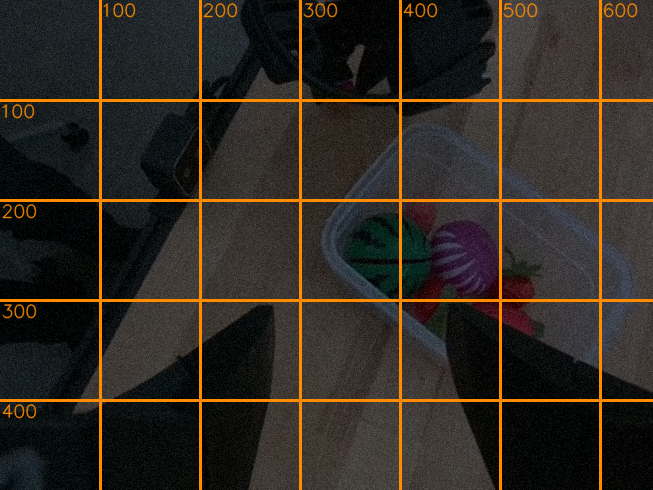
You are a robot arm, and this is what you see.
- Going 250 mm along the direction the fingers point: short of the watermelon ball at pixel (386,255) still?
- No.
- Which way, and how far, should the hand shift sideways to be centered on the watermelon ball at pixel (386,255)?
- 33 mm to the right.
